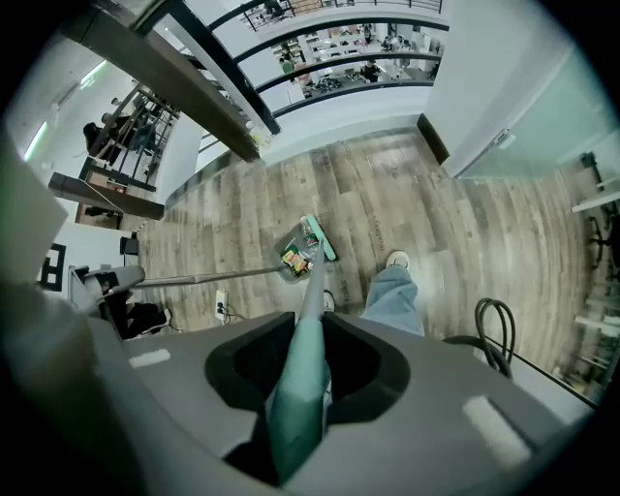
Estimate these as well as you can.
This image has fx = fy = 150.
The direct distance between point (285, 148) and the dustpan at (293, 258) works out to 641 mm.
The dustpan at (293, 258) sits 765 mm from the camera.
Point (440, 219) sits 585 mm from the camera.
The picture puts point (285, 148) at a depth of 776 mm.
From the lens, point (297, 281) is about 755 mm away.
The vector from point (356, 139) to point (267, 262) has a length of 892 mm.
